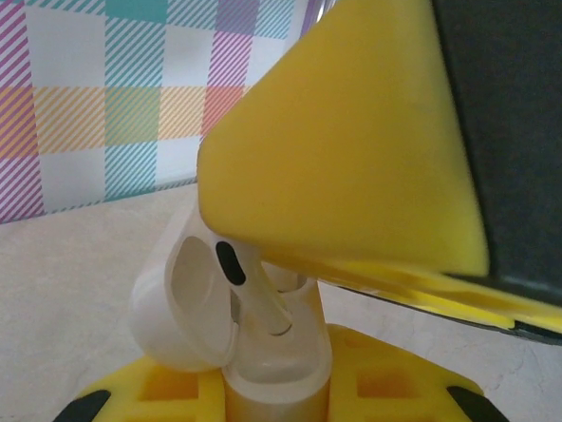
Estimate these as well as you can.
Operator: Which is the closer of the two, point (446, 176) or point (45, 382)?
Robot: point (446, 176)
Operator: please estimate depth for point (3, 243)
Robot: 43.3 centimetres
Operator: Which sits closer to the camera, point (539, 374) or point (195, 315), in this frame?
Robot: point (195, 315)
